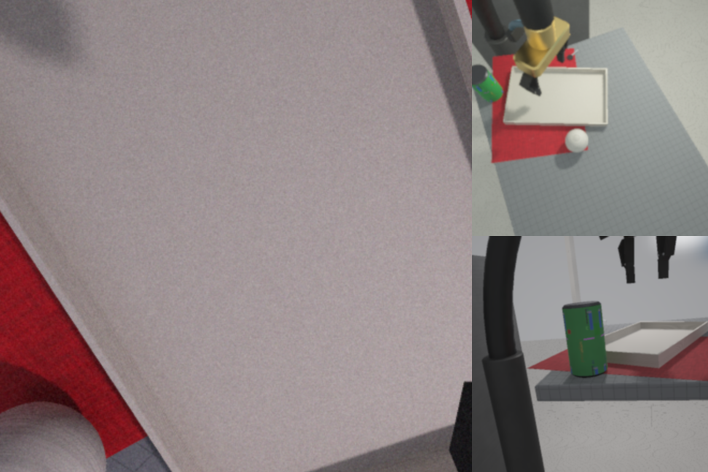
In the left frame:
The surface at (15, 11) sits 22.4cm from the camera.
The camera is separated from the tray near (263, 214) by 24.6cm.
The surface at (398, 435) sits 28.3cm from the camera.
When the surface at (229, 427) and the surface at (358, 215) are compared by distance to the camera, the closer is the surface at (358, 215).
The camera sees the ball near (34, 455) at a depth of 24.5cm.
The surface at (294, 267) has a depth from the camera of 25.4cm.
